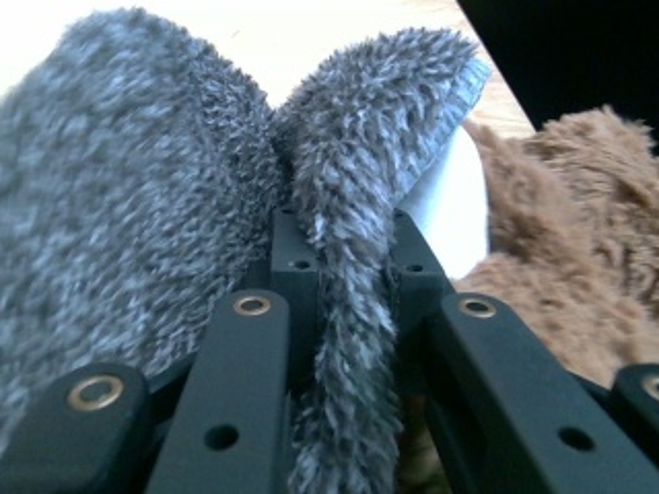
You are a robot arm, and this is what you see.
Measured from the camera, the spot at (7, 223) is 4.2 inches away.
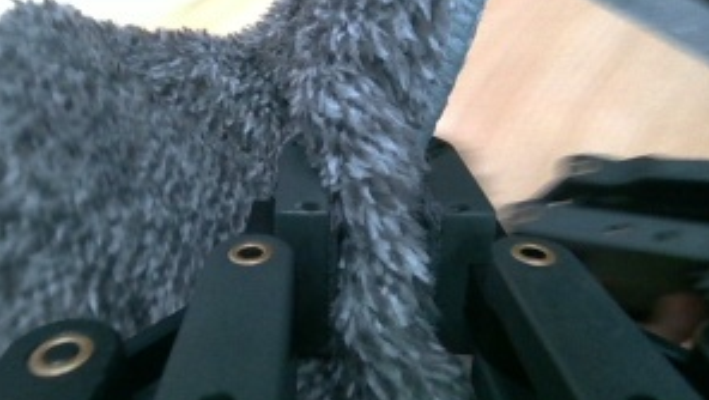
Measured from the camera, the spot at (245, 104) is 5.3 inches away.
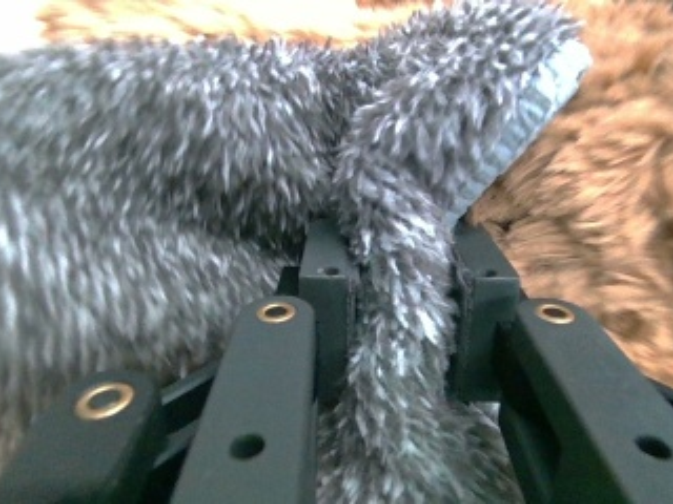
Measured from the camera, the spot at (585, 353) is 2.5 inches away.
